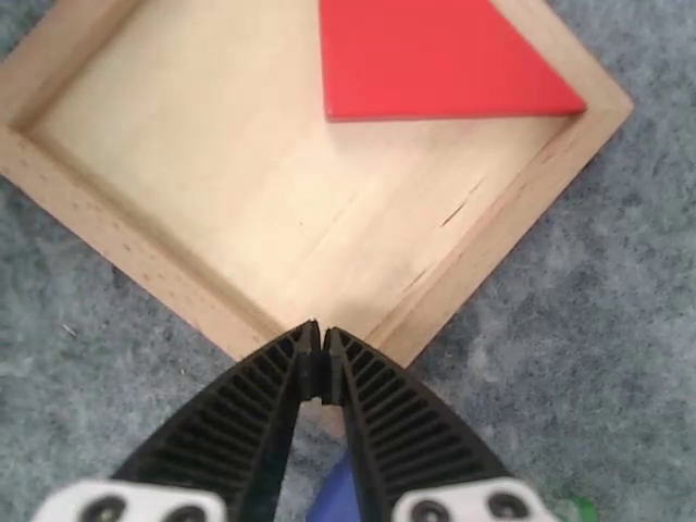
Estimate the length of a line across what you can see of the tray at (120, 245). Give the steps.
Physical size ≈ 14.1 cm
Edge pixels: (12, 182), (569, 182)
Apparent size = 569 - 12 = 557 px
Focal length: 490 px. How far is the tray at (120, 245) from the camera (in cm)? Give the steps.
Distance = focal length × physical size / apparent size = 490 × 14.1 / 557 = 12.4 cm
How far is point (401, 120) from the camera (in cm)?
13.1
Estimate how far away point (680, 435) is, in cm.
15.8
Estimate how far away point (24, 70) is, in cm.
11.6
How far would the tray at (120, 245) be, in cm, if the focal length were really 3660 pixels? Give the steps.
Distance = focal length × physical size / apparent size = 3660 × 14.1 / 557 = 92.6 cm
